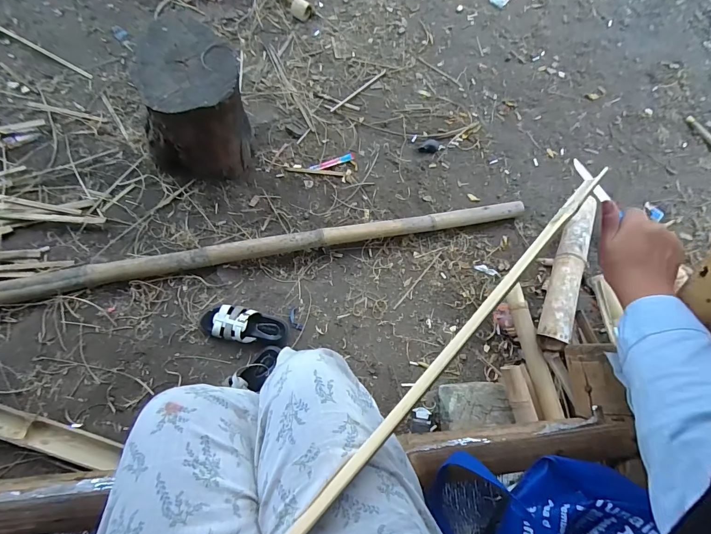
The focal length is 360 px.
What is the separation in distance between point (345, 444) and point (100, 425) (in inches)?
34.69

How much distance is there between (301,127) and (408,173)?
41.6 centimetres

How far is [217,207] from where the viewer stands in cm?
116.0

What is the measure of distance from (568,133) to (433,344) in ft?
3.172

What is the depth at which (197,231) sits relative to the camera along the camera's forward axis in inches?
44.15

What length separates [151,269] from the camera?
3.290ft

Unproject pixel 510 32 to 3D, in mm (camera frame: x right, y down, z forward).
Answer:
(615, -934, 1484)

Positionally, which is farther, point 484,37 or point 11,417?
point 484,37

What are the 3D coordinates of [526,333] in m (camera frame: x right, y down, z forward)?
(0.501, 0.197, 1.070)

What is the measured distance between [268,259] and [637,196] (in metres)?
1.364

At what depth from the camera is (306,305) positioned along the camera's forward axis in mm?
1109

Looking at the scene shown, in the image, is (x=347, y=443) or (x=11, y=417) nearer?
(x=347, y=443)

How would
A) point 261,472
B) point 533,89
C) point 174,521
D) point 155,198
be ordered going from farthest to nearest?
point 533,89 > point 155,198 > point 261,472 > point 174,521

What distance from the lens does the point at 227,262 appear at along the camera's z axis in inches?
42.42

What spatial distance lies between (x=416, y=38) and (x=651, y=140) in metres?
0.978

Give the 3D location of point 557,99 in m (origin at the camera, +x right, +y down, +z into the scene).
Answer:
(0.771, -0.641, 1.423)

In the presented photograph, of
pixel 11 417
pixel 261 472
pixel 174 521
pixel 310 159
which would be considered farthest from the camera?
pixel 310 159

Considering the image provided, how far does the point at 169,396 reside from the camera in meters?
0.404

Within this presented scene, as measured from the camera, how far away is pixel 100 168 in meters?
1.127

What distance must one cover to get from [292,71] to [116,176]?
73.0 cm

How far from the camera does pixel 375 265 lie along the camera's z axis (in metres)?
1.190

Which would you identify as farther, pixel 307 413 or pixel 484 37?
pixel 484 37

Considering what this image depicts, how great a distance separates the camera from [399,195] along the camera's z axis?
127.7 cm
